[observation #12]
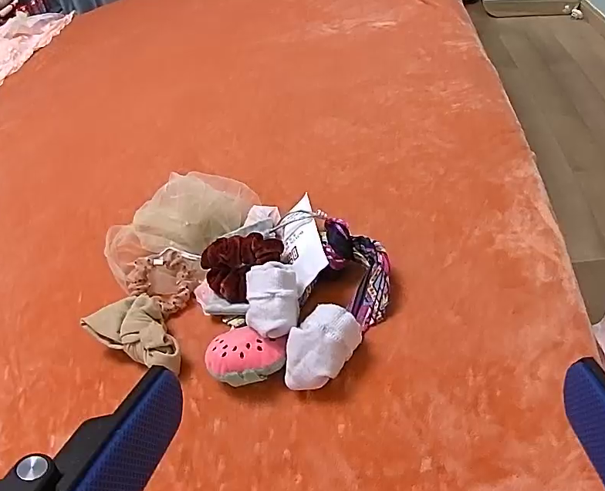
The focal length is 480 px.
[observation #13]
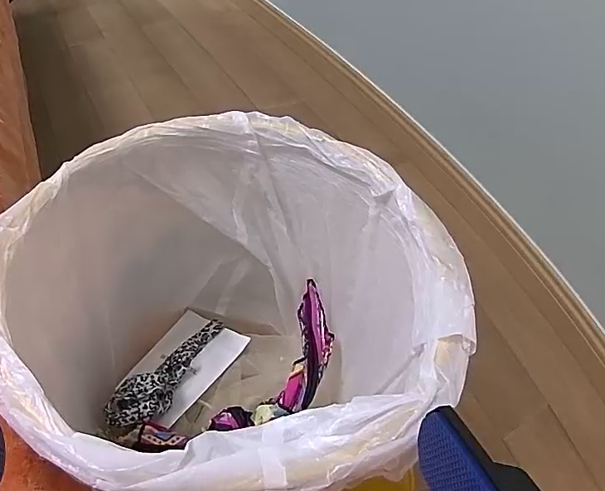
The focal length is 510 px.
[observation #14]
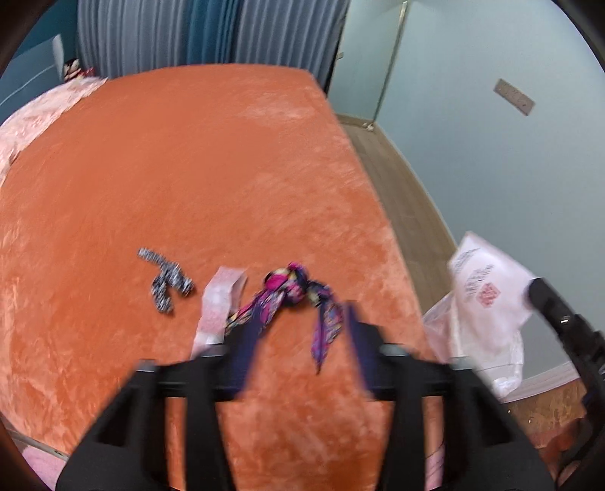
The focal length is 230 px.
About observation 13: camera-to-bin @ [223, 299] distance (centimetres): 40.2
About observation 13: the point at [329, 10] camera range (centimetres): 126.3
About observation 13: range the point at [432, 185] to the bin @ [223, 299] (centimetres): 80.0
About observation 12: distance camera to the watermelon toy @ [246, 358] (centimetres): 36.5
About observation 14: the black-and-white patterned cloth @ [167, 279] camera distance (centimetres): 27.2
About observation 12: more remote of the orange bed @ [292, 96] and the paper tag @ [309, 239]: orange bed
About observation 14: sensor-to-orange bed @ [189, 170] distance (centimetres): 41.9
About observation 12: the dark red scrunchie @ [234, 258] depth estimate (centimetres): 43.0
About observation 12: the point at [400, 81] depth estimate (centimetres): 65.7
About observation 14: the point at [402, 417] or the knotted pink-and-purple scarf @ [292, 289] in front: point at [402, 417]
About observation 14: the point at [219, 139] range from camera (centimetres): 50.2
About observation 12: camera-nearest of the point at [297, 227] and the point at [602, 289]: point at [297, 227]
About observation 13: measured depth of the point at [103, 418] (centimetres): 30.9
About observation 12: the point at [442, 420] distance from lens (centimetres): 32.4
